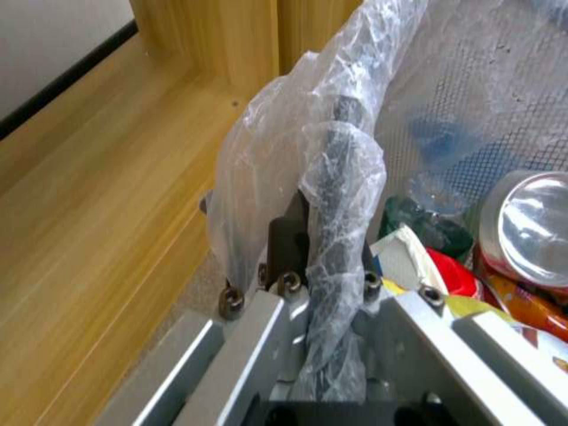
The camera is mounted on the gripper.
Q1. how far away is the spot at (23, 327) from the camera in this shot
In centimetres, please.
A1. Around 35.9 centimetres

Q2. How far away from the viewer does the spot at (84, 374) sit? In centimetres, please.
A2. Around 34.8 centimetres

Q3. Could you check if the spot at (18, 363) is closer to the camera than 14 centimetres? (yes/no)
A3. No

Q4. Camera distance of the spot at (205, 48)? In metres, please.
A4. Around 0.541 metres

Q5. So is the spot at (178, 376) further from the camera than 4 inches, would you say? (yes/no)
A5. No

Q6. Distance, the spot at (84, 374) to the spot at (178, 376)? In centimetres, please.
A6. Around 37.2 centimetres

